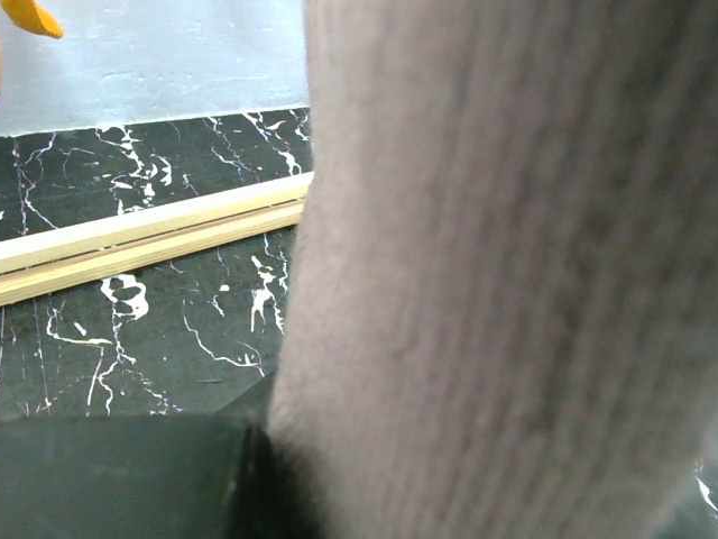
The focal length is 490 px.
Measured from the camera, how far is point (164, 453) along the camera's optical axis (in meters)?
0.031

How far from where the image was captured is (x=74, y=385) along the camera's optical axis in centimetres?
26.4

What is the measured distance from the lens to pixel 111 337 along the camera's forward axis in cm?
28.8

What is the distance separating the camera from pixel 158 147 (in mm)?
406

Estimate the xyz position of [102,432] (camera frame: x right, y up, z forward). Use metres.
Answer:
(-0.017, -0.011, 0.032)

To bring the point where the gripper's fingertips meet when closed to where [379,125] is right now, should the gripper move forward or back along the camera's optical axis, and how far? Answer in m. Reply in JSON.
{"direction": "back", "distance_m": 0.096}

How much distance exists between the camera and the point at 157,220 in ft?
0.981

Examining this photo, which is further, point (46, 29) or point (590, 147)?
point (46, 29)

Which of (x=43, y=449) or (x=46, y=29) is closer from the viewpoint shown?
(x=43, y=449)

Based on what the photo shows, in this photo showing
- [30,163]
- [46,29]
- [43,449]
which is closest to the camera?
[43,449]

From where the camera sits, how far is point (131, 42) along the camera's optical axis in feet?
1.233

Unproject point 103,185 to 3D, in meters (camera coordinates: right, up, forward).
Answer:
(-0.196, 0.064, 0.365)

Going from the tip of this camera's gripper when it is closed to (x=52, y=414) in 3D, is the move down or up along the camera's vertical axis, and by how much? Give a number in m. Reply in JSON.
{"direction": "down", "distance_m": 0.059}

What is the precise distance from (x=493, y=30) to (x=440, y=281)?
24mm

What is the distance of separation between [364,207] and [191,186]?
360 mm

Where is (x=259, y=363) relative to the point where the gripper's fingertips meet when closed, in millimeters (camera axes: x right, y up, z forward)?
(-55, -39, 151)

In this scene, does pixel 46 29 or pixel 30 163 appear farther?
pixel 30 163

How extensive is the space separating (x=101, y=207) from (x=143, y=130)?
0.099 meters

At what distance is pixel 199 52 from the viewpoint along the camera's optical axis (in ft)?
1.337

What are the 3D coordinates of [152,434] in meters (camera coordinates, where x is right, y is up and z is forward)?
(-0.014, -0.011, 0.032)

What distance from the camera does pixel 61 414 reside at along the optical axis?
9.98 inches

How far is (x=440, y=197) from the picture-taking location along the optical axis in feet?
0.164

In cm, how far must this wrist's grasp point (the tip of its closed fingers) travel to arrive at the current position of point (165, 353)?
18.2

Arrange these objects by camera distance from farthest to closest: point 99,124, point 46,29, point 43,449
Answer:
point 99,124, point 46,29, point 43,449

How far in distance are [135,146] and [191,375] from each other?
8.71 inches

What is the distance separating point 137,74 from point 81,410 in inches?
10.90
